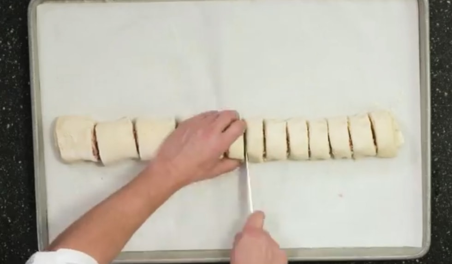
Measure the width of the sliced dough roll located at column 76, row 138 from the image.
0.06 m
